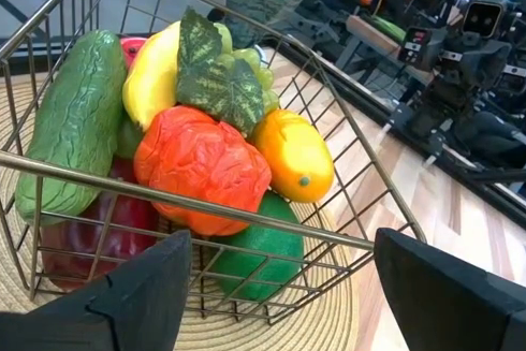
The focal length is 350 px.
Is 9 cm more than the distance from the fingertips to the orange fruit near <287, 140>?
No.
